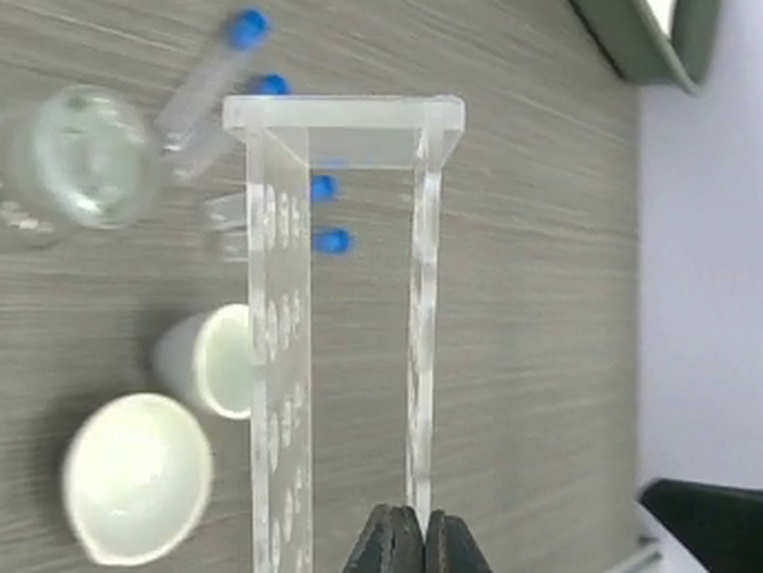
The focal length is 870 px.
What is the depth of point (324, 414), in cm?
45.4
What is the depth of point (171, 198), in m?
0.367
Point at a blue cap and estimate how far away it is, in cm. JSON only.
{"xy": [247, 29], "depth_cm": 38.7}
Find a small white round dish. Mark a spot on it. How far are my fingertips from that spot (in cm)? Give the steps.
Where the fingertips would meet: at (419, 518), depth ~ 14.9 cm
Small white round dish: at (138, 471), depth ~ 34.1 cm
Forward = object depth - fingertip depth = 34.1 - 14.9 = 19.2 cm
Right of the fingertips ~ -11.4 cm
Down from the fingertips ~ 0.6 cm
Distance = sqrt(forward**2 + right**2 + down**2) = sqrt(19.2**2 + (-11.4)**2 + 0.6**2) = 22.3 cm
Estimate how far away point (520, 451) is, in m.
0.634
